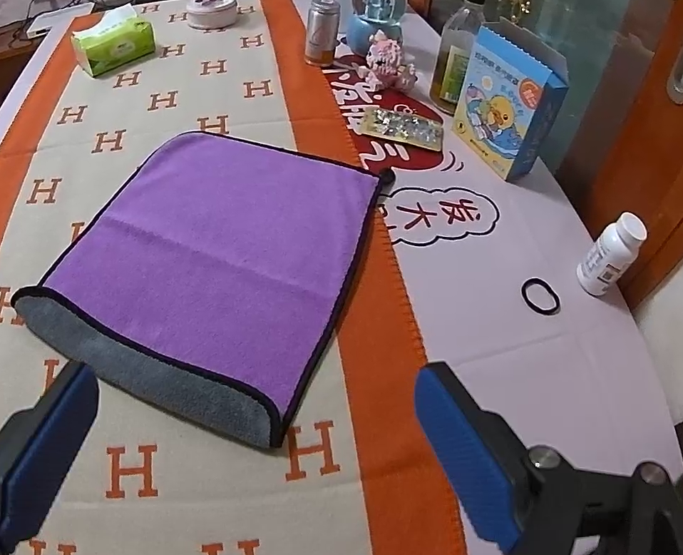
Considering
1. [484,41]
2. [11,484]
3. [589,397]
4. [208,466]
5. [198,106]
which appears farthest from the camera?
[198,106]

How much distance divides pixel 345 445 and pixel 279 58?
2.041 feet

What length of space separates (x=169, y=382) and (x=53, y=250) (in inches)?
8.81

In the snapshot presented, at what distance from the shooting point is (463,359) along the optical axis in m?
0.406

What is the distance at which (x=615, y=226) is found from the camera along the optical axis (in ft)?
1.369

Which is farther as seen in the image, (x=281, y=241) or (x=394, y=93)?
(x=394, y=93)

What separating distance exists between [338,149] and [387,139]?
7.4cm

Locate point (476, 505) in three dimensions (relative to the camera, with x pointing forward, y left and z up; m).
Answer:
(0.087, -0.033, -0.052)

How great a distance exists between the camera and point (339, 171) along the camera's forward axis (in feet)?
1.686

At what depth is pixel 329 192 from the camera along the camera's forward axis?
0.493 meters

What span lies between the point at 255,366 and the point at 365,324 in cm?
11.1

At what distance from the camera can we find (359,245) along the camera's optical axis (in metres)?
0.453

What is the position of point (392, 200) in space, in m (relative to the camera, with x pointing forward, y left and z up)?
(0.513, -0.062, 0.090)

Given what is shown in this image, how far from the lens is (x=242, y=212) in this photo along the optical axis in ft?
1.524

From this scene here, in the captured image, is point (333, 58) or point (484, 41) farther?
point (333, 58)

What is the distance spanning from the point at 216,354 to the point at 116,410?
0.339ft

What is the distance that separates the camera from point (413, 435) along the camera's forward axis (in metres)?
0.358

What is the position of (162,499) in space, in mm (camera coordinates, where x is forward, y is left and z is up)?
(294, 133, -181)

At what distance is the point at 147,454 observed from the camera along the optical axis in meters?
0.313

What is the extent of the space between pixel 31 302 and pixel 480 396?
43.7 cm

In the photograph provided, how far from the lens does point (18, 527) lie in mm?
57

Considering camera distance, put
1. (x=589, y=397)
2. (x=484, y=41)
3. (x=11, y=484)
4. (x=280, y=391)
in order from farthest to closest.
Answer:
(x=484, y=41) > (x=589, y=397) > (x=280, y=391) > (x=11, y=484)

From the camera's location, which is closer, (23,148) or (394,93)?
(23,148)
